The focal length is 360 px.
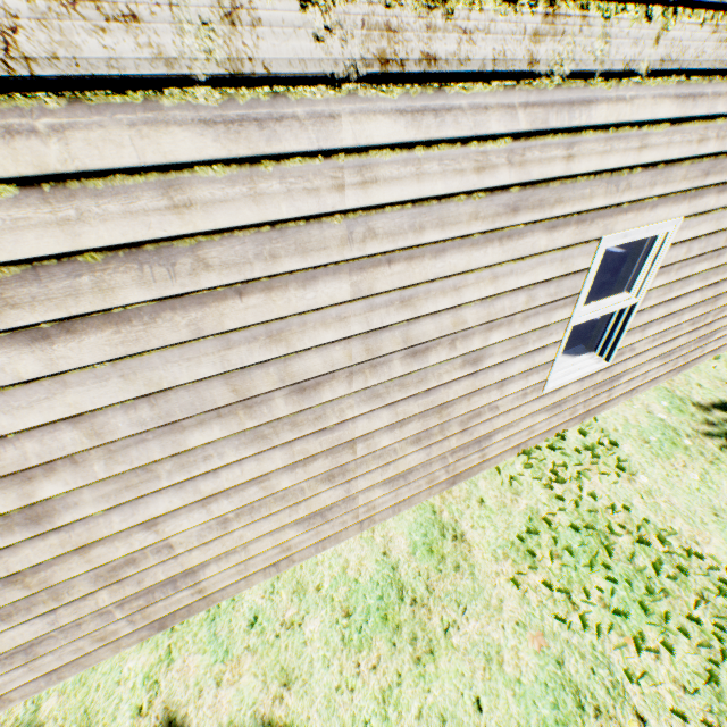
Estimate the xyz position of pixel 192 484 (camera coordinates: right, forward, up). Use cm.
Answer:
(-106, 224, -75)

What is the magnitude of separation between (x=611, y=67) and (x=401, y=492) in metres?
3.39

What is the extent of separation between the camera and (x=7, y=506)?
69.9 inches

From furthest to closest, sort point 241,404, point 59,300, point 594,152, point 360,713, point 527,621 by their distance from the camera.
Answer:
point 527,621, point 360,713, point 594,152, point 241,404, point 59,300

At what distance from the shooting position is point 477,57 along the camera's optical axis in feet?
5.32

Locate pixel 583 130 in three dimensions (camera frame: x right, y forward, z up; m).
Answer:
(1.28, 2.11, 1.36)

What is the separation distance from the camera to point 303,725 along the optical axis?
8.29ft

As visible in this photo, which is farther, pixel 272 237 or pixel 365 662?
pixel 365 662

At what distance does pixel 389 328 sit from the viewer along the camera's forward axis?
2.28m

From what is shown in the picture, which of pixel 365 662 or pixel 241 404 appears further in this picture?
pixel 365 662

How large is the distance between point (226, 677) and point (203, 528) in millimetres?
1243

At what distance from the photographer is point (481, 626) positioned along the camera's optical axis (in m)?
2.96

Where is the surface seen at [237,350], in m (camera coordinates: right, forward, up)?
(-0.65, 1.88, 0.07)

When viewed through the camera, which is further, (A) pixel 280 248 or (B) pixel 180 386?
(B) pixel 180 386

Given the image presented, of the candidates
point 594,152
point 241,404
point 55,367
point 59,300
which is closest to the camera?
point 59,300

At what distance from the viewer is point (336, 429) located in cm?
258

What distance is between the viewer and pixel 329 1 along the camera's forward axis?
1.29 meters

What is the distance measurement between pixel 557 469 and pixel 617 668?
1.80 m

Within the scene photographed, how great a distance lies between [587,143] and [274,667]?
4214 mm

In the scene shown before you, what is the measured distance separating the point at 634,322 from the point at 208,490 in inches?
168

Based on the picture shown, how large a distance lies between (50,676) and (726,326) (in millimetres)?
8390

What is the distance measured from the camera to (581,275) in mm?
2898

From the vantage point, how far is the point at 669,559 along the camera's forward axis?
11.0 ft
